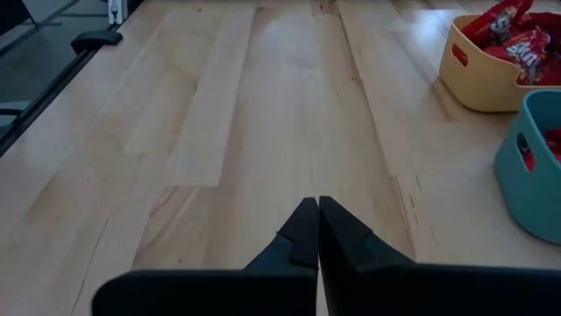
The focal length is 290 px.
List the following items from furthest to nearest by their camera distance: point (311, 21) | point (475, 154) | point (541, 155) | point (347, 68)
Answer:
point (311, 21) > point (347, 68) > point (475, 154) > point (541, 155)

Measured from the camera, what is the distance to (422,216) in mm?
207

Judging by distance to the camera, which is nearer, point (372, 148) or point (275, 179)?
point (275, 179)

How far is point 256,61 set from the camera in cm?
35.4

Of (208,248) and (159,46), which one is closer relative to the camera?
(208,248)

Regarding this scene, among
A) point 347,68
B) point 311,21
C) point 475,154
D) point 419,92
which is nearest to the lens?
point 475,154

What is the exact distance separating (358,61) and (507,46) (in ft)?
0.482

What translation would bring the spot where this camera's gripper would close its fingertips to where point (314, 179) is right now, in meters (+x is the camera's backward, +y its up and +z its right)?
(-0.121, 0.003, 0.014)

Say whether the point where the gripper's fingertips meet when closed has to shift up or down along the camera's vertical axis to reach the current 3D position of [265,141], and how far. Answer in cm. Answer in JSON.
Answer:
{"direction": "up", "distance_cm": 3.5}

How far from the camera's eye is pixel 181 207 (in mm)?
212

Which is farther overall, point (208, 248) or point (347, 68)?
point (347, 68)

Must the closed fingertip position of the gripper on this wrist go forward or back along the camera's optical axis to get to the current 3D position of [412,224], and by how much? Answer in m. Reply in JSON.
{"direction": "forward", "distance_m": 0.093}

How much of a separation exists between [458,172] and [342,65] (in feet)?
0.601

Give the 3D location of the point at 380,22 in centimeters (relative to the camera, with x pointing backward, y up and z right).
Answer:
(-43.0, 20.8, 14.8)

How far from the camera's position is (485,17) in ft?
0.927

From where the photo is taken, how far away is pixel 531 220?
0.618 ft

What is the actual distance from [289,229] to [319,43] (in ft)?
1.175

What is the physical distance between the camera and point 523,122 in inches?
7.66

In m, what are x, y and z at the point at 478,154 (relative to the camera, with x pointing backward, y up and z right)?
(-0.246, 0.004, 0.170)

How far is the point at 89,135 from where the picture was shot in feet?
0.871

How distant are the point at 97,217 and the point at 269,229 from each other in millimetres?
126

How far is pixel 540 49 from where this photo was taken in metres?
0.259

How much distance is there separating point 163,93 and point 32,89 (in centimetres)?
205.0

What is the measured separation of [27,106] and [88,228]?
0.627 feet

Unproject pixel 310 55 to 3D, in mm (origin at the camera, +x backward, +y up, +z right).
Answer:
(-364, 132, 35)

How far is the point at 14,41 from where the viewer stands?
7.159ft

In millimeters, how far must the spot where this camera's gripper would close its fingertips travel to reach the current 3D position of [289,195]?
111
